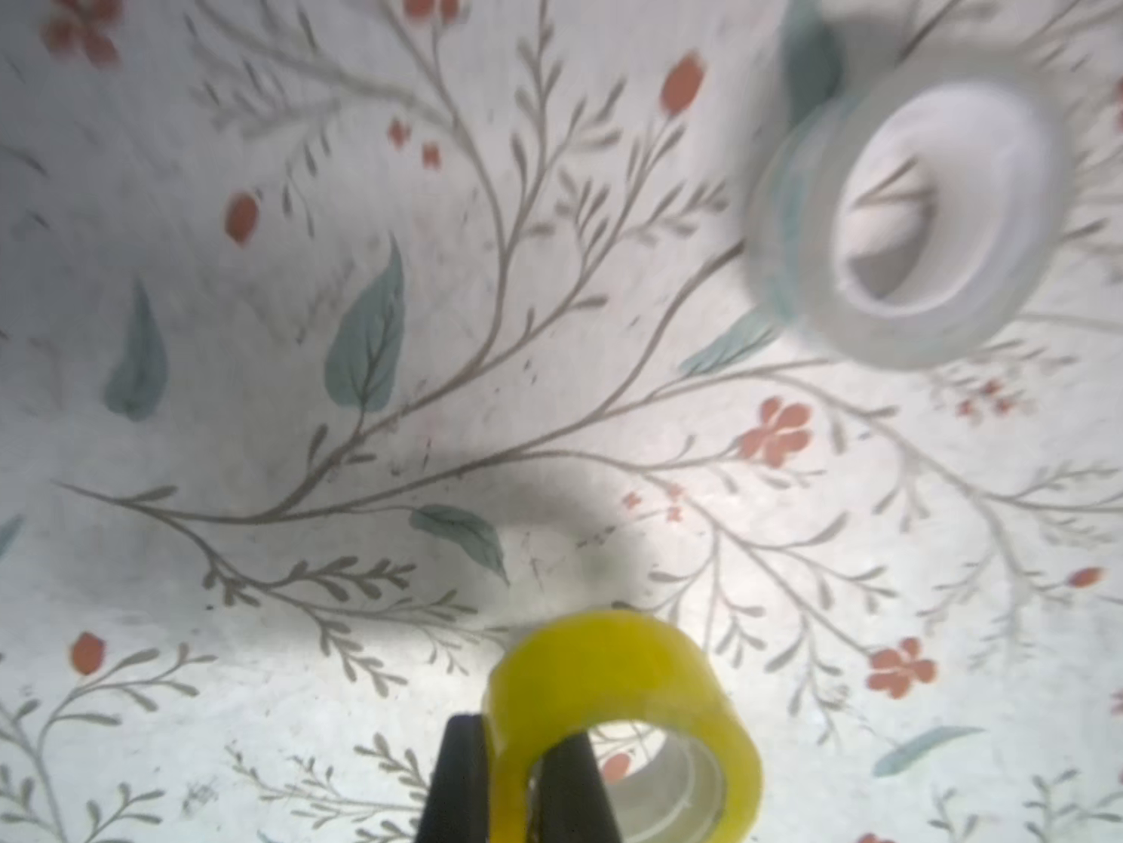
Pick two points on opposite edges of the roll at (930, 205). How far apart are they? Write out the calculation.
Real span ~ 4.7 cm
Edge pixels: (792, 132), (1045, 267)
Span in pixels = sqrt((1045 - 792)**2 + (267 - 132)**2) = 287 px
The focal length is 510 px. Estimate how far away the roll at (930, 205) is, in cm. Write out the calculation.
Depth = focal length * real span / span in pixels = 510 * 4.7 / 287 = 8.4 cm
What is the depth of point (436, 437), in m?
0.108
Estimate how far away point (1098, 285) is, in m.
0.106
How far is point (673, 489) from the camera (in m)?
0.114
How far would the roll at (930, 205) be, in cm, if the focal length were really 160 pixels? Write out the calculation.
Depth = focal length * real span / span in pixels = 160 * 4.7 / 287 = 2.6 cm
